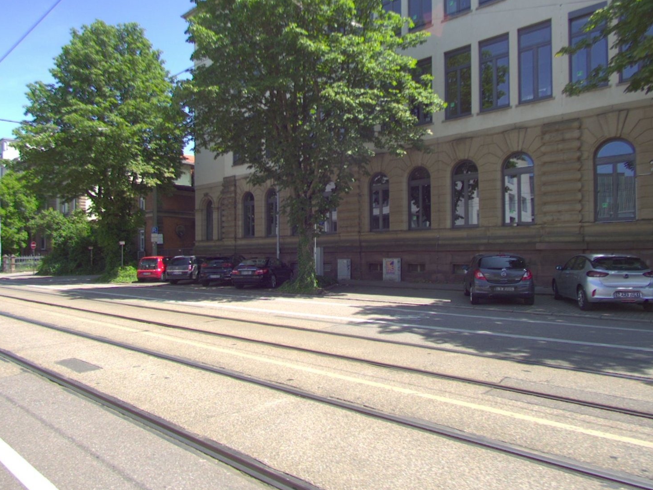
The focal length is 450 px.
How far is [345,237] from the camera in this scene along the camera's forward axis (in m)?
23.6

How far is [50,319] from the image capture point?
1131 centimetres

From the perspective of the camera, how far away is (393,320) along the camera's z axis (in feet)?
36.4

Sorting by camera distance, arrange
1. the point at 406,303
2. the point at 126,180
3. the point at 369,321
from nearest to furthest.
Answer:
1. the point at 369,321
2. the point at 406,303
3. the point at 126,180

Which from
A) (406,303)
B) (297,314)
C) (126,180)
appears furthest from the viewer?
(126,180)

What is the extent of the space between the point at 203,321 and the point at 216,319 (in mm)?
348

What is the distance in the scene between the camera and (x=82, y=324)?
10.4m

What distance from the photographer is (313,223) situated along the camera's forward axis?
1770 cm

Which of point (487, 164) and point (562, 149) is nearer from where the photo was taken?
point (562, 149)

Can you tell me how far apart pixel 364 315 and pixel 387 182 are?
13669 mm

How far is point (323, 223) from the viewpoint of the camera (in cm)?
1791

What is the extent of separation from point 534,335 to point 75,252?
115 ft

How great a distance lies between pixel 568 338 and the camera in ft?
27.9

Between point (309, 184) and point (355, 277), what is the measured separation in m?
6.38

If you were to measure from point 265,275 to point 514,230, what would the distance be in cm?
1045

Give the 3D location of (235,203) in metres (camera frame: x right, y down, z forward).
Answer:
(-6.01, -2.65, 29.48)

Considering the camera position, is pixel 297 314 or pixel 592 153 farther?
pixel 592 153

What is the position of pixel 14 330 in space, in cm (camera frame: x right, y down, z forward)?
(-694, 184, 976)

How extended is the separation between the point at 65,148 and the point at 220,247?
11.6 metres

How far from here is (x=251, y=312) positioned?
12863mm

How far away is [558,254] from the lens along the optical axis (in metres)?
17.2

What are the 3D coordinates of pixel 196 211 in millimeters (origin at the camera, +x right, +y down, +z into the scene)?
(-11899, -2945, 40387)

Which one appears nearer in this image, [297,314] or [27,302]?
[297,314]
